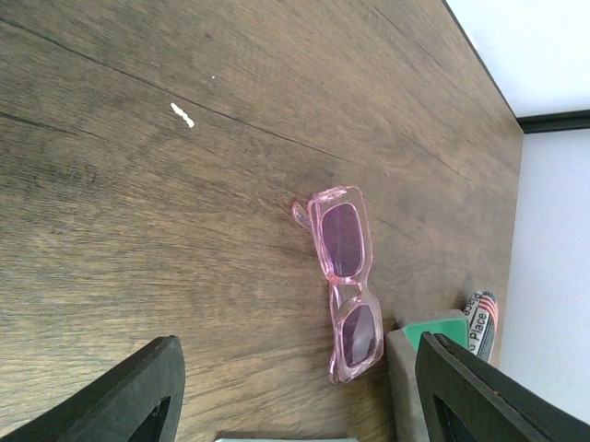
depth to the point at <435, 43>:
39.4 cm.
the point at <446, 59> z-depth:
41.9 cm.
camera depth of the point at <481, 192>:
54.6 cm.
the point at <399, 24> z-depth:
33.2 cm.
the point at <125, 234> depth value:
16.1 cm.
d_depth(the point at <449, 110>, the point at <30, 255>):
29.7 cm.
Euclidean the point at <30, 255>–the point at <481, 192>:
56.2 cm.
